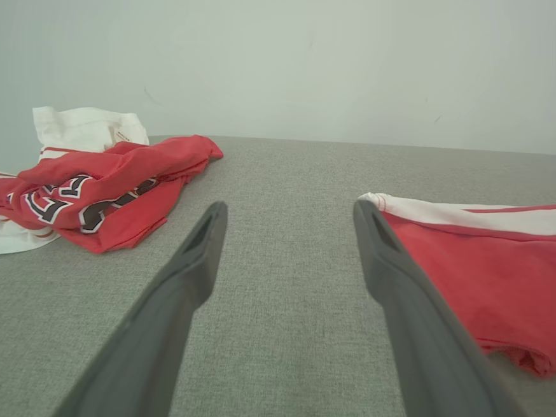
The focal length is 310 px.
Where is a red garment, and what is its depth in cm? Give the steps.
Position in the image: (70, 195)
Edge pixels: (81, 151), (100, 252)
Size in the image = √((100 - 81)² + (252 - 151)²) = 103 px
Physical size ≈ 8.5 cm
Distance = focal length × physical size / size in the image = 310 × 8.5 / 103 = 25.6 cm
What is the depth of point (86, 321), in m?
0.207
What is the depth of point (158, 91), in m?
0.607
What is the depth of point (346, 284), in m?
0.231
